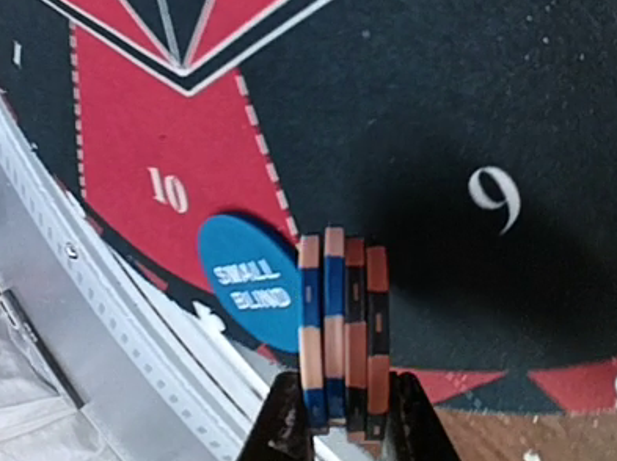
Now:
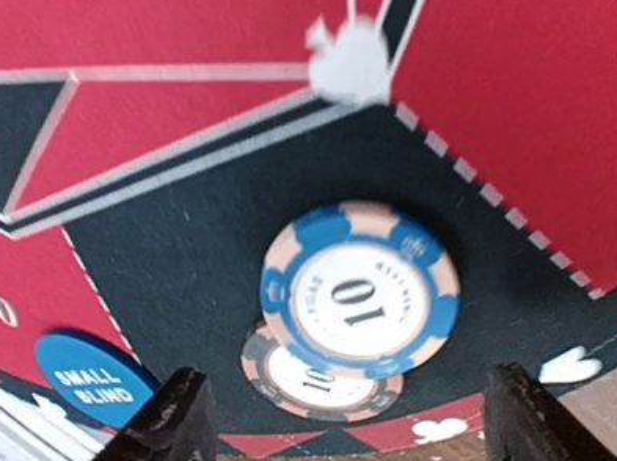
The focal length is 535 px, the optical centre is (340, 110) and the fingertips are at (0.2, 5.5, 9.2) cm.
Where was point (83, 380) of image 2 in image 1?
[242, 277]
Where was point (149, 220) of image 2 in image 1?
[326, 46]
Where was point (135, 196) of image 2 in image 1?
[312, 15]
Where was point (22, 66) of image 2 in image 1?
out of view
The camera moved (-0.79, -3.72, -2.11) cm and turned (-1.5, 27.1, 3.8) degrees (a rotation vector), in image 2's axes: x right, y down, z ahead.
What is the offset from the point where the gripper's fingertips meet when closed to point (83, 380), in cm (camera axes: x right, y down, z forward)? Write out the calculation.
Match in image 1: (242, 277)
Lens distortion: too large to triangulate
Depth by eye ≈ 14.2 cm
Right of the camera ≈ -8.2 cm
Down from the camera ≈ 8.6 cm
Offset = (right, down, depth) − fingertips = (-8.2, 8.6, 14.2) − (0.2, 5.5, 9.2) = (-8.4, 3.1, 5.0) cm
If I closed now, would that point be between the fingertips? no
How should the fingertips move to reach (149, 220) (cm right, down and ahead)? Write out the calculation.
Match in image 1: (326, 46)
Lens distortion: significant, but it mostly cancels in the depth
With the camera's turn undone = (326, 46) rotated by (1.5, -27.1, -3.8) degrees = (42, 32)
Parallax in y = 32 − 220 = -188 px
Pixels from centre = 32 − 110 = -78 px
Depth = (focal length × move down − pixels from centre × move ahead) ÷ parallax = (535 × (-3.72) − (-78) × (-2.11)) ÷ (-188) = (-1990.2 − 164.58) ÷ (-188) = -2154.78 ÷ (-188) = 11.5 cm
Right of the camera ≈ -4.3 cm
Down from the camera ≈ 2.5 cm
Offset = (right, down, depth) − fingertips = (-4.3, 2.5, 11.5) − (0.2, 5.5, 9.2) = (-4.5, -3.0, 2.3) cm
If I closed now, would that point be between the fingertips? no
